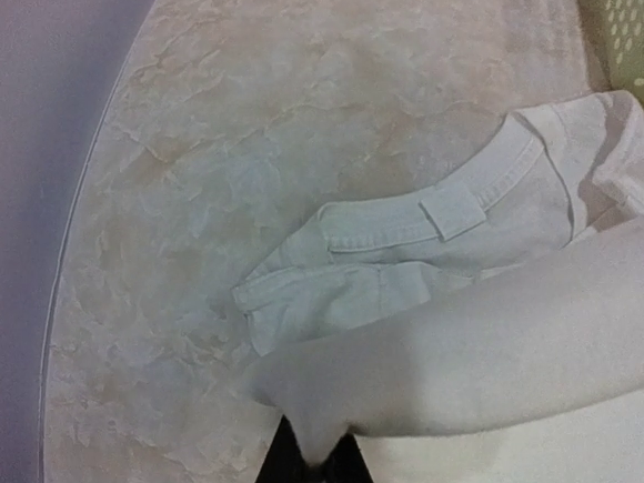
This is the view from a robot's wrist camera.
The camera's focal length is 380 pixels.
- depth of the point at (x=443, y=187)
Report lengths in mm. Leave out the unit.
= 208
- depth of the point at (x=161, y=225)
Report lengths in mm. Leave out the unit.
= 231
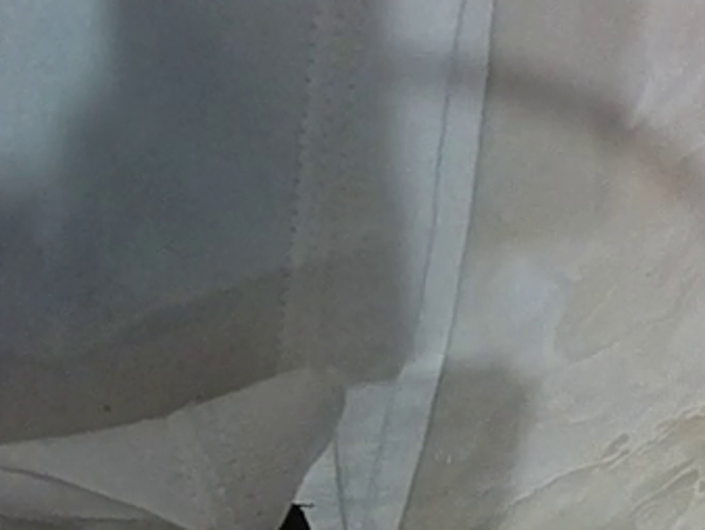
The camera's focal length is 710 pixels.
- depth of the point at (x=678, y=165)
Report lengths in mm. Leave out the unit.
= 122
- depth of the point at (x=409, y=351)
Report lengths in mm. Leave out the unit.
= 122
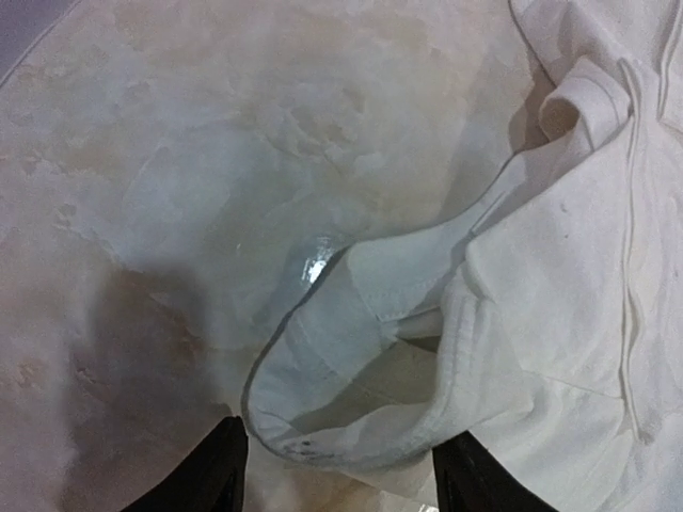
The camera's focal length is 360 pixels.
- depth of the point at (x=566, y=60)
Report lengths in mm. Leave out the unit.
= 152
- depth of the point at (x=476, y=281)
Report lengths in mm. Leave out the unit.
= 117
